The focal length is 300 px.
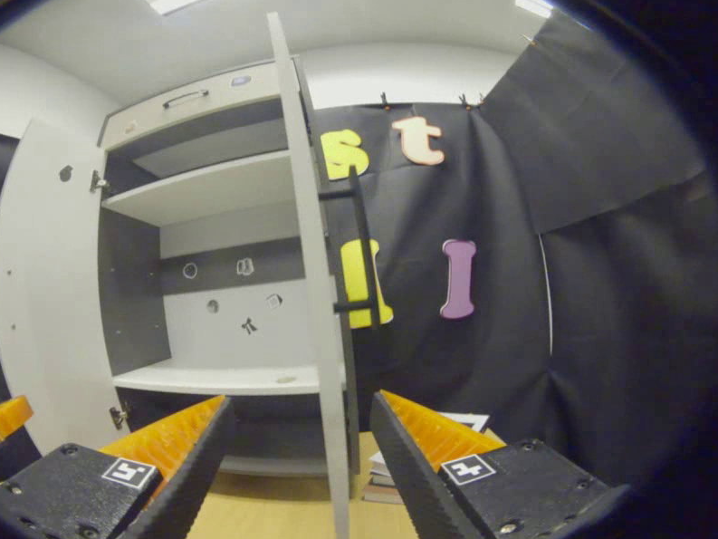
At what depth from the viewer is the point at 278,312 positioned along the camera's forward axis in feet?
2.15

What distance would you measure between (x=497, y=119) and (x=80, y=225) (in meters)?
1.40

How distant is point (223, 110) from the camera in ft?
1.48

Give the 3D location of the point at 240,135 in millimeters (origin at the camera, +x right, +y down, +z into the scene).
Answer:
(-252, -358, 560)

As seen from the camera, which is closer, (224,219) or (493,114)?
(224,219)

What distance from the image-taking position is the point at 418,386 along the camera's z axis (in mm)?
891

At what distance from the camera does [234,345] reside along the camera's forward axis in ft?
2.11

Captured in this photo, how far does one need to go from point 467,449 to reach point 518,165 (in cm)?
113.8

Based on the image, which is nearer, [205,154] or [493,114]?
[205,154]

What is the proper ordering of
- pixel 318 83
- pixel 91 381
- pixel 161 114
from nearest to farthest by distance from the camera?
pixel 91 381 → pixel 161 114 → pixel 318 83

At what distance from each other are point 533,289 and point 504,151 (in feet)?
1.95

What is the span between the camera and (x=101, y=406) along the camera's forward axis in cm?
33.1

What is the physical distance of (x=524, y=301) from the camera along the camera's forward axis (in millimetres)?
905

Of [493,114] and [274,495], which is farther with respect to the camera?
[493,114]

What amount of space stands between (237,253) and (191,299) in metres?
0.19

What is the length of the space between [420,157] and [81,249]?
107.5 centimetres

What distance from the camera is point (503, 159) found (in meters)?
0.96

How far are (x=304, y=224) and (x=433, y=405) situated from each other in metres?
0.95

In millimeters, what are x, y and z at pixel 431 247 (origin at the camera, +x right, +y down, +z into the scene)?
(242, -82, 935)

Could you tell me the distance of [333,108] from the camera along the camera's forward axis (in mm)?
1068

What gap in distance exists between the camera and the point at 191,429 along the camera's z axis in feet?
0.29

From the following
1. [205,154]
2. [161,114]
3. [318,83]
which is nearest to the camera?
[161,114]

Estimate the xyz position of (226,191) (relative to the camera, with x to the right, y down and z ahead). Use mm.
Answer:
(-272, -194, 549)
